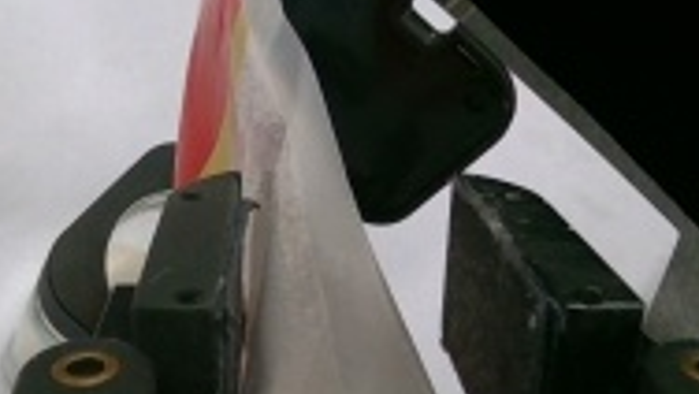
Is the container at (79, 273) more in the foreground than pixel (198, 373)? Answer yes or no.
No
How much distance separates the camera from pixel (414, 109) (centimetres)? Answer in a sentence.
The depth of pixel (414, 109) is 22.6 cm.
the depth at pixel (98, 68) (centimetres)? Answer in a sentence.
The estimated depth of pixel (98, 68) from the camera is 34.5 cm.
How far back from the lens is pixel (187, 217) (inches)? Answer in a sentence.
From the viewpoint of this photo, pixel (187, 217) is 3.8 in away.
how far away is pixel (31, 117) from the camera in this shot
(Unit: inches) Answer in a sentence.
The estimated depth of pixel (31, 117) from the camera is 12.5 in.
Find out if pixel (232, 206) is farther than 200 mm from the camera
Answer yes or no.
No
